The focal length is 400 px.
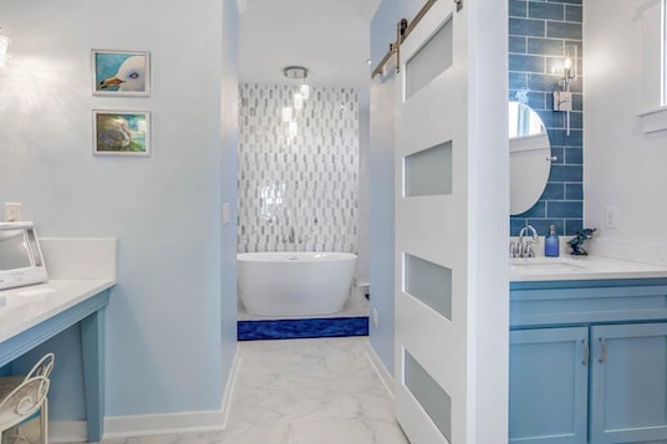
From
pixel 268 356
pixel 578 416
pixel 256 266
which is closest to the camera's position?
pixel 578 416

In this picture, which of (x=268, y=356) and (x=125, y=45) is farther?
(x=268, y=356)

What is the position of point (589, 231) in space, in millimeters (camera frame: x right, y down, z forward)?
(1430, 53, 2271)

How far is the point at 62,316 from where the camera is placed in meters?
1.60

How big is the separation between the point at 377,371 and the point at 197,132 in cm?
200

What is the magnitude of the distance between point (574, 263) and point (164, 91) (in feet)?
7.42

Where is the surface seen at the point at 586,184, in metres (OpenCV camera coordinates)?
(1.47, -0.22, 2.34)

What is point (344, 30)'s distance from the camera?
3.32 metres

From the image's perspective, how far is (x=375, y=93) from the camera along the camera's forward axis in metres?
2.96

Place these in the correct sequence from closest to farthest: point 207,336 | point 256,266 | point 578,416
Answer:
point 578,416
point 207,336
point 256,266

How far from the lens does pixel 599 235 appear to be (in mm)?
2290

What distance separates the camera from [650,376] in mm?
1789

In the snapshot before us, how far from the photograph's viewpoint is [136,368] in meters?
2.04

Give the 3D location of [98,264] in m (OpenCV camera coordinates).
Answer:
(-1.18, 0.21, 1.97)

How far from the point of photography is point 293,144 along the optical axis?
16.8ft

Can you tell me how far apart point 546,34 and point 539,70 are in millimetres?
213

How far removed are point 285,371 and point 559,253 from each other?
1.94m

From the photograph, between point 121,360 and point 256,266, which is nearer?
point 121,360

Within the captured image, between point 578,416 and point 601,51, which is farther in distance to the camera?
point 601,51

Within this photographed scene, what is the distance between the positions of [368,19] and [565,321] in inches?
97.7

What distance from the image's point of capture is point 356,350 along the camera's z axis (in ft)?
10.9

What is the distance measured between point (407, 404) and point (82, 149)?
2.07 meters

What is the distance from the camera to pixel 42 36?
6.28ft
